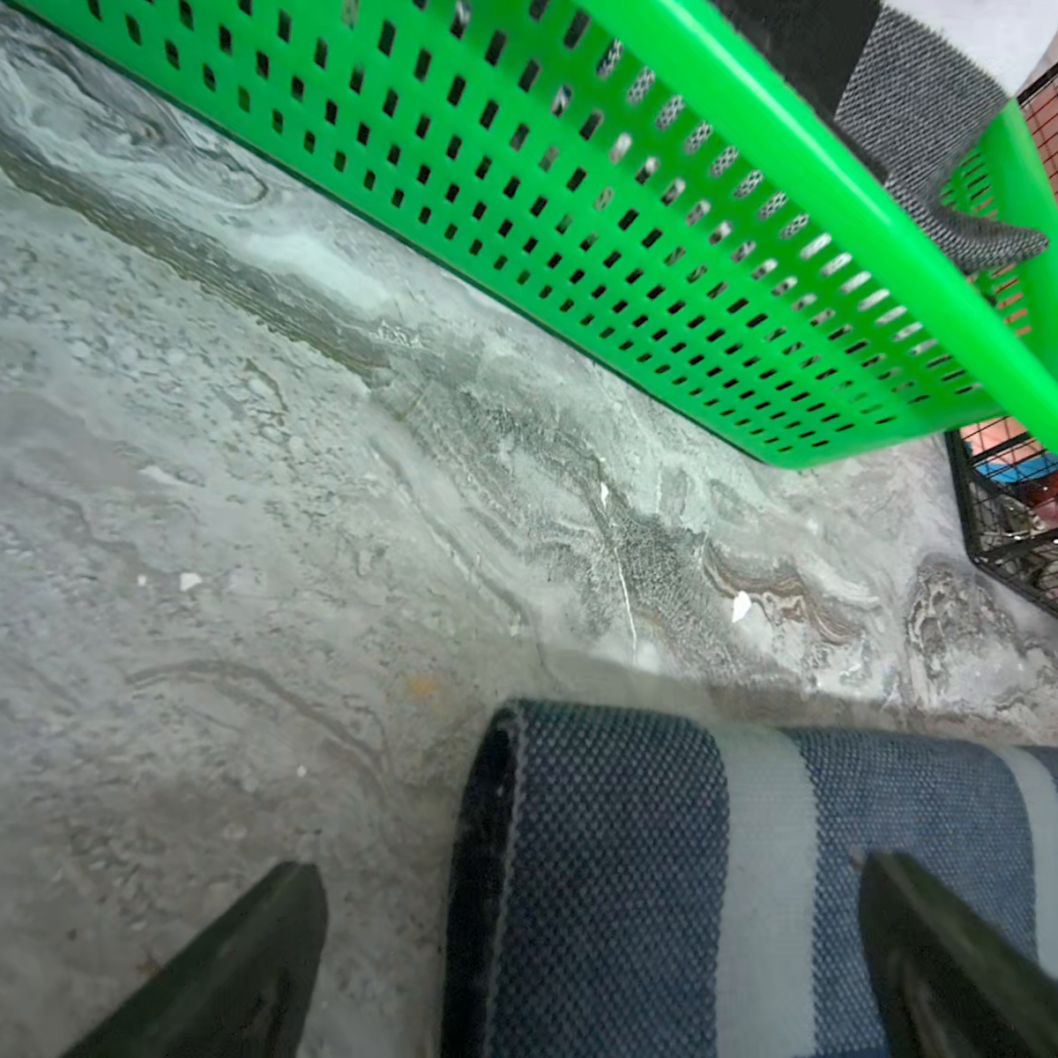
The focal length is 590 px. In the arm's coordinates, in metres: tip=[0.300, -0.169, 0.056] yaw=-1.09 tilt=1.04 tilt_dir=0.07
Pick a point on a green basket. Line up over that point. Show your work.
Green basket: at (686, 229)
Spot straight below the gripper: (552, 873)
Error right in the image: about 0.011 m
Error up in the image: about 0.123 m
Image right, in the arm's axes = (cos(yaw), sin(yaw)) = (cos(-1.09), sin(-1.09)) = (0.462, -0.887)
Image up, in the arm's axes = (-sin(yaw), cos(yaw)) = (0.887, 0.462)
Move = error right * image right + error up * image up = 0.011 * (0.462, -0.887) + 0.123 * (0.887, 0.462) = (0.114, 0.047) m
Goal = tip + move = (0.300, -0.169) + (0.114, 0.047) = (0.414, -0.122) m
Distance to move = sqrt(0.114^2 + 0.047^2) = 0.123 m
Already lined up (within 0.02 m)? 0.123 >= 0.02, so no
